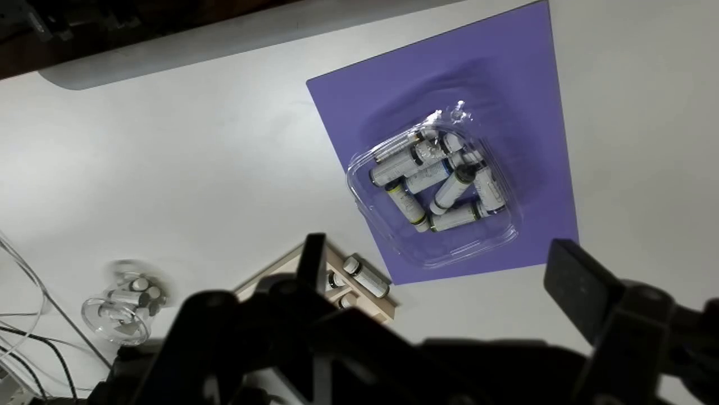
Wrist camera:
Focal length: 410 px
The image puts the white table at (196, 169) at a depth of 23 inches.
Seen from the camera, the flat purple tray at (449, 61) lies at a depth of 17 inches.
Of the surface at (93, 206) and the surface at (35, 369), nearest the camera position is the surface at (93, 206).
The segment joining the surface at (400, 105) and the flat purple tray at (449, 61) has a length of 3 inches.
